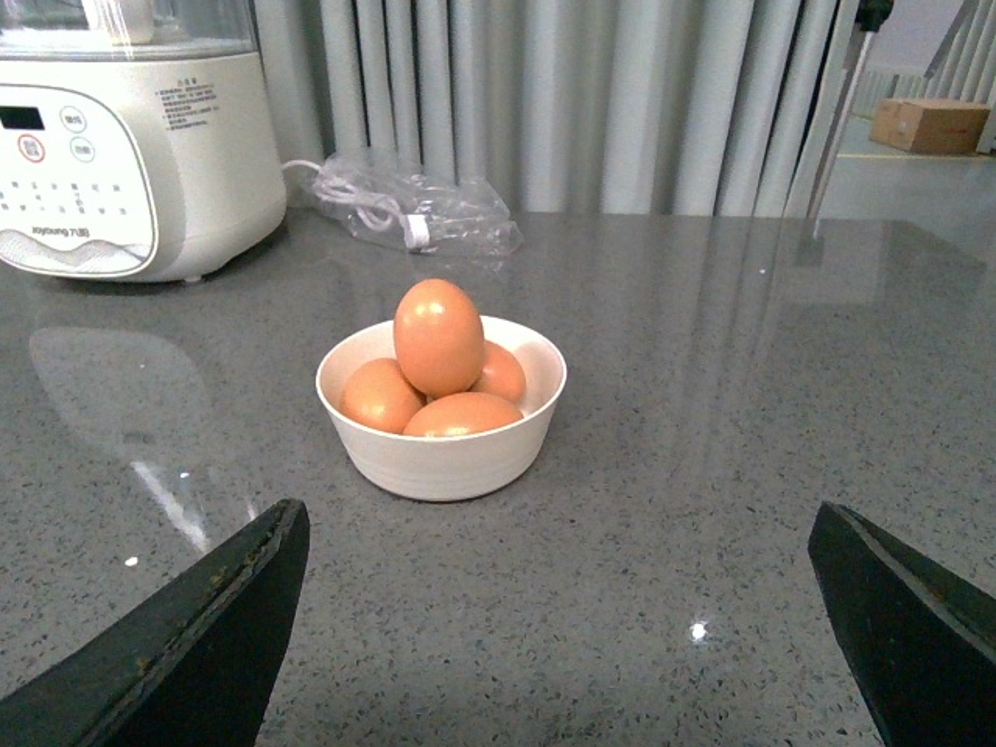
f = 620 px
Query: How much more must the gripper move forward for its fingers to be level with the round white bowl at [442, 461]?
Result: Something like 13.2 centimeters.
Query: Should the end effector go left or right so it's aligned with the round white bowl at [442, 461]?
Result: That's left.
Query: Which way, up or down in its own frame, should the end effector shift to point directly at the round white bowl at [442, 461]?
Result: It's down.
